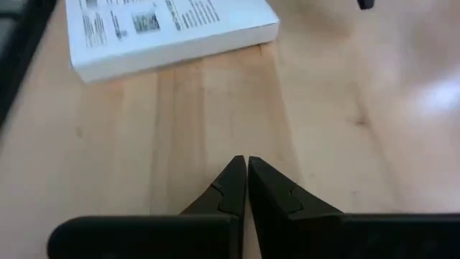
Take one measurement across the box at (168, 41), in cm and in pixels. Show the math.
Real size ≈ 11.6 cm
Endpoints: (69, 41), (272, 41)
Size in pixels = 272 - 69 = 203 px
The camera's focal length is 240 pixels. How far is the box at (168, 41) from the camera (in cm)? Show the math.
Distance from the camera = focal length * real size / size in pixels = 240 * 11.6 / 203 = 13.7 cm
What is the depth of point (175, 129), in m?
0.12
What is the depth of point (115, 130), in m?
0.12
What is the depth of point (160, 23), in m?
0.13
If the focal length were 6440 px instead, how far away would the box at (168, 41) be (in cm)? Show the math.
Distance from the camera = focal length * real size / size in pixels = 6440 * 11.6 / 203 = 368.0 cm
